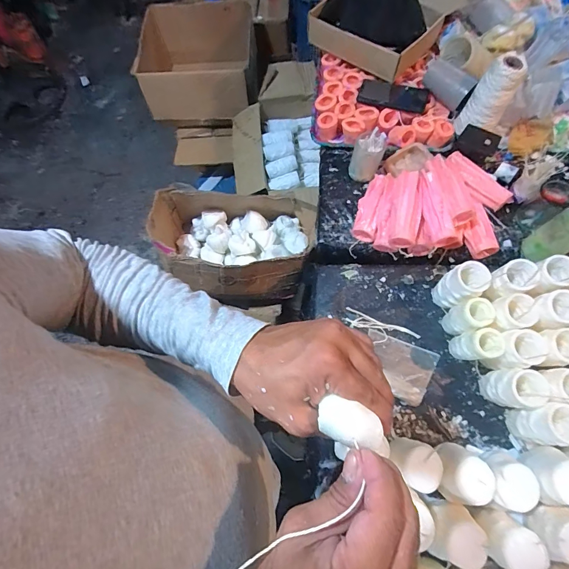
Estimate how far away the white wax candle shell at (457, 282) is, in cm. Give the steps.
Edge pixels: (431, 295), (490, 272)
Actual span parallel to the image plane ≈ 12.2 cm
Span in the image = √((490 - 431)² + (295 - 272)²) = 63 px
Focal length ≈ 350 px
Depth = focal length × actual span / span in the image = 350 × 12.2 / 63 = 67.8 cm
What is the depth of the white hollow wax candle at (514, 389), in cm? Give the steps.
Edge pixels: (478, 388), (550, 388)
Actual span parallel to the image plane ≈ 12.6 cm
Span in the image = 550 - 478 = 72 px
Depth = focal length × actual span / span in the image = 350 × 12.6 / 72 = 61.2 cm
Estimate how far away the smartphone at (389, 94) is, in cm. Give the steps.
Edge pixels: (358, 89), (427, 103)
Actual span parallel to the image plane ≈ 17.3 cm
Span in the image = √((427 - 358)² + (103 - 89)²) = 70 px
Depth = focal length × actual span / span in the image = 350 × 17.3 / 70 = 86.5 cm
